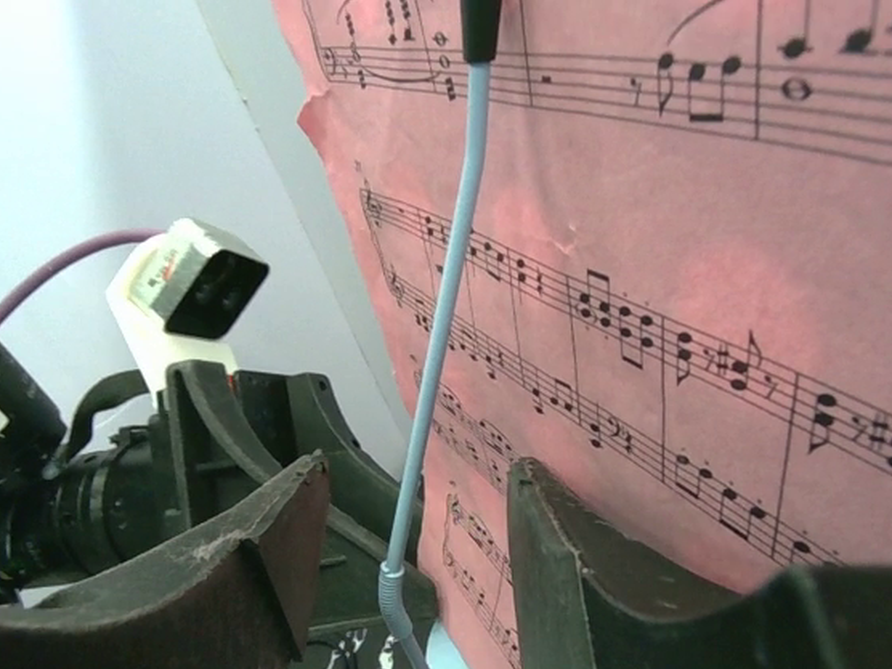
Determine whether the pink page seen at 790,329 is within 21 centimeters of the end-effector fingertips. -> Yes.
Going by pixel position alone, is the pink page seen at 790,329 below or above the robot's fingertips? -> Above.
